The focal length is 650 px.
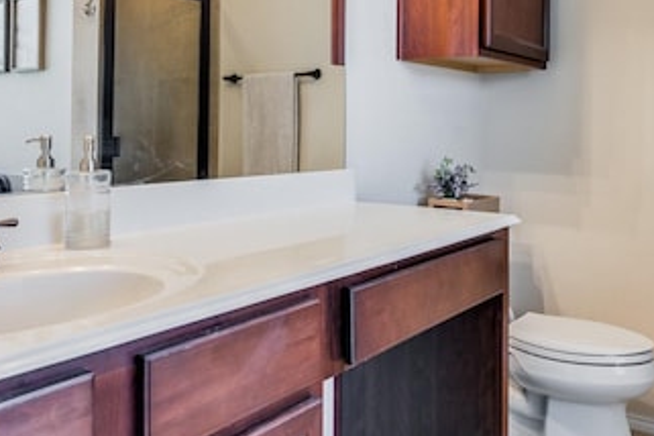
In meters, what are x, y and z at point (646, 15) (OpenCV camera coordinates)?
(1.14, -0.72, 2.17)

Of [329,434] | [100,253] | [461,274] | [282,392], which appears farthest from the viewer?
[329,434]

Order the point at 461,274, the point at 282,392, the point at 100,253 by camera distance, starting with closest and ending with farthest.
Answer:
1. the point at 282,392
2. the point at 100,253
3. the point at 461,274

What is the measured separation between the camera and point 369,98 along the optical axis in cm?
200

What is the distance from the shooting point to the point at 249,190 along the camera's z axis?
5.44ft

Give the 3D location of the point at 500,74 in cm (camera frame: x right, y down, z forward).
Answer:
(70, -58, 251)

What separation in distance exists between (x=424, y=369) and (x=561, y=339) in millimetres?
483

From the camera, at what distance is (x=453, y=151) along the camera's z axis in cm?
239

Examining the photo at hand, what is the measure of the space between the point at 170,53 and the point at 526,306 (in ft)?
5.74

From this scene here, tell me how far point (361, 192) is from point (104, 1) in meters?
0.97

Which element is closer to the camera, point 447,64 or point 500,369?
point 500,369

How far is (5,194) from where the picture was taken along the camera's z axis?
1.19 metres

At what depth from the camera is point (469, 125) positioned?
8.16ft

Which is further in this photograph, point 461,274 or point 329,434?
point 329,434

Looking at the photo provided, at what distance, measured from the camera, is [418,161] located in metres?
2.23

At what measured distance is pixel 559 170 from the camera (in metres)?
2.43

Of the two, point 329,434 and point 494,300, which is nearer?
point 494,300

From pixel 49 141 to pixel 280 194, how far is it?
25.0 inches

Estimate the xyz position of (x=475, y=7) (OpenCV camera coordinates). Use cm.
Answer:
(46, -65, 191)

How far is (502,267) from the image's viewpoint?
1.59 m

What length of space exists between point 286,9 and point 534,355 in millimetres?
1237

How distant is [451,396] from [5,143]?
1181 millimetres

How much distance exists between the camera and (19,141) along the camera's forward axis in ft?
4.00
